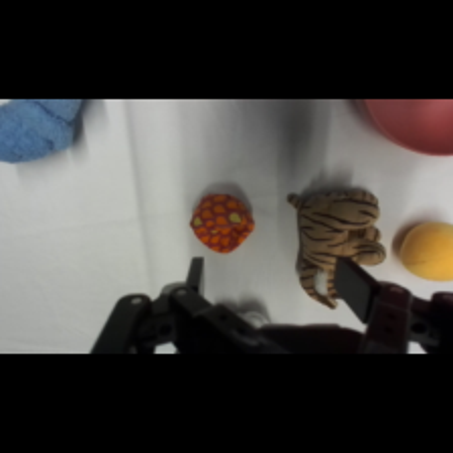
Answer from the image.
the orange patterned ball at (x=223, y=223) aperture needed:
6.2 cm
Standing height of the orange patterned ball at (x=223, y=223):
4.8 cm
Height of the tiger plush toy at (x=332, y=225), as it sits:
7.5 cm
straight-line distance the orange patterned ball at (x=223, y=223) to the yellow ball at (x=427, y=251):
22.5 cm
